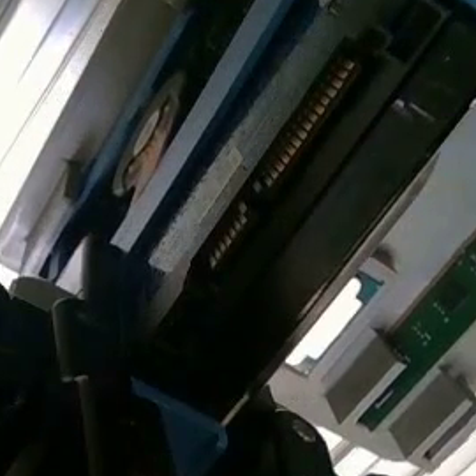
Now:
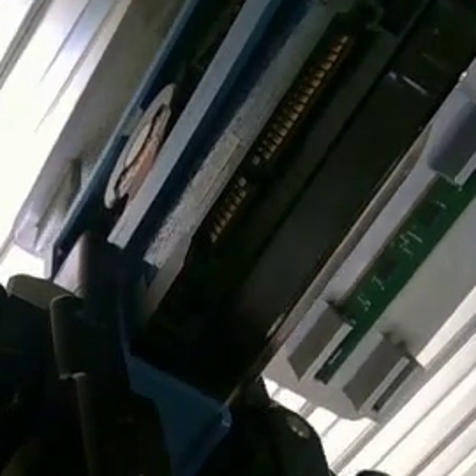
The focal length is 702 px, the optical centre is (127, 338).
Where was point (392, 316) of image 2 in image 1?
[454, 350]
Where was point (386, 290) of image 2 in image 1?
[452, 322]
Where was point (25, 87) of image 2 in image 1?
[8, 71]
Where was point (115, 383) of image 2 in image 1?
on the gripper
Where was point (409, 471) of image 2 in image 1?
out of view
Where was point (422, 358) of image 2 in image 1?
out of view
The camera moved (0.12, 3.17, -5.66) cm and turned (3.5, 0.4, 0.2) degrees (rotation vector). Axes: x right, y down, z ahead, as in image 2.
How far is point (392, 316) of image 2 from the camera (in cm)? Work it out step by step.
Match in image 1: (454, 350)
Lens distortion: small
With the camera's turn undone = (454, 350) rotated by (-3.5, -0.4, -0.2) degrees = (449, 392)
Parallax in y = 392 - 316 = 76 px
Pixels from centre = 392 - 338 = 54 px
Depth = (focal length · move down - pixels from centre · move ahead) / parallax = (702 · 3.17 - 54 · (-5.66)) / 76 = (2225.34 - (-305.64)) / 76 = 2530.98 / 76 = 33.3 cm
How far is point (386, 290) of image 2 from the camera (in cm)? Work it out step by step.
Match in image 1: (452, 322)
Lens distortion: small
With the camera's turn undone = (452, 322) rotated by (-3.5, -0.4, -0.2) degrees = (446, 364)
Parallax in y = 364 - 290 = 74 px
Pixels from centre = 364 - 338 = 26 px
Depth = (focal length · move down - pixels from centre · move ahead) / parallax = (702 · 3.17 - 26 · (-5.66)) / 74 = (2225.34 - (-147.16)) / 74 = 2372.5 / 74 = 32.1 cm
